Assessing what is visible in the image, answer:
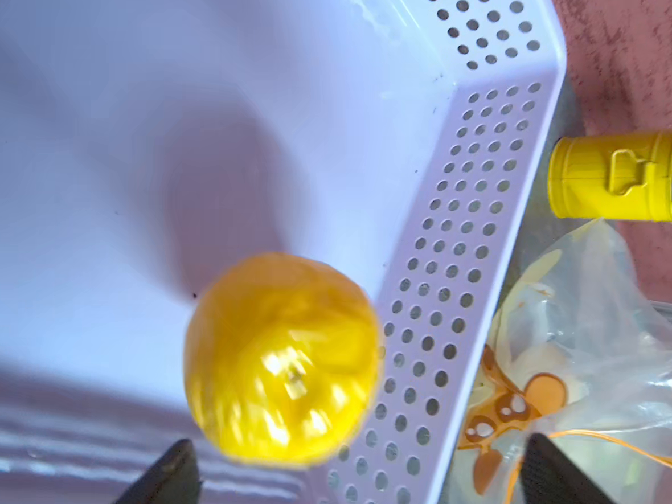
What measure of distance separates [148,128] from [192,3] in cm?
5.7

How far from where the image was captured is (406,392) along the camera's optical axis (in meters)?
0.224

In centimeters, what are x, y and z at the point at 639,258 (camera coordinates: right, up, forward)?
(57.3, -1.2, 68.7)

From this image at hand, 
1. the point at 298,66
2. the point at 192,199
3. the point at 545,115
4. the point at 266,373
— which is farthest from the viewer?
the point at 545,115

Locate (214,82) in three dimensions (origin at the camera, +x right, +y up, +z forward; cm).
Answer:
(-5.7, 7.5, 18.3)

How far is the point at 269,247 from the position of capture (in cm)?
21.2

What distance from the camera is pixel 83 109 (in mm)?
154

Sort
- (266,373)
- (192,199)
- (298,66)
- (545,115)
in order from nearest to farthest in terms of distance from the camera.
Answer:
(266,373) → (192,199) → (298,66) → (545,115)

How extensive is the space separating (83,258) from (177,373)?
0.064 m

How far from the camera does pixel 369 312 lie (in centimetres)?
14.3

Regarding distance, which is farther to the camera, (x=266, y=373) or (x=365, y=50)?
(x=365, y=50)

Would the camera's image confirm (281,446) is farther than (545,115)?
No

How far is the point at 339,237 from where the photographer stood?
0.797 feet

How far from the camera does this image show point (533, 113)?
0.242 metres

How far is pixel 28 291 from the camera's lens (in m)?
0.151

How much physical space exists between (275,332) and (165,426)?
0.342ft

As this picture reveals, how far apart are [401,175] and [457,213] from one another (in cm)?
4.8

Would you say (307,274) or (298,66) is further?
(298,66)

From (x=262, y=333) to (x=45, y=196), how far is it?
10.1cm

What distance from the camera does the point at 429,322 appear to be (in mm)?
231

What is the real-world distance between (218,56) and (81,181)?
80mm

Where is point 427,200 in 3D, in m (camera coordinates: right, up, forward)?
(0.067, 0.035, 0.273)

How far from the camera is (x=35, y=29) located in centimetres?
14.3
